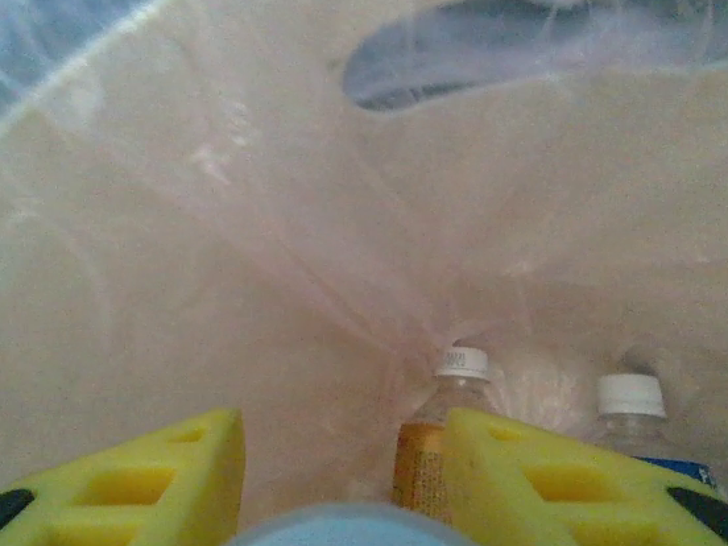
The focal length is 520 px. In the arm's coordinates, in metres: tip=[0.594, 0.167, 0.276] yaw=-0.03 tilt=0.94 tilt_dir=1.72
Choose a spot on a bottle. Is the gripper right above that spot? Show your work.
Bottle: at (416, 474)
Spot straight below the gripper: (434, 471)
Gap right in the picture ≈ -0.010 m
Gap up in the picture ≈ -0.001 m
Picture right, in the arm's axes = (cos(yaw), sin(yaw)) = (cos(-0.03), sin(-0.03)) = (1.000, -0.030)
Picture up, in the arm's axes = (-sin(yaw), cos(yaw)) = (0.030, 1.000)
Move = gap right × picture right + gap up × picture up = -0.010 × (1.000, -0.030) + (-0.001) × (0.030, 1.000) = (-0.010, -0.001) m
Goal = tip + move = (0.594, 0.167) + (-0.010, -0.001) = (0.584, 0.166) m
Distance to move = √((-0.010)² + (-0.001)²) = 0.010 m
Lined up (within 0.02 m)? 0.010 < 0.02, so yes
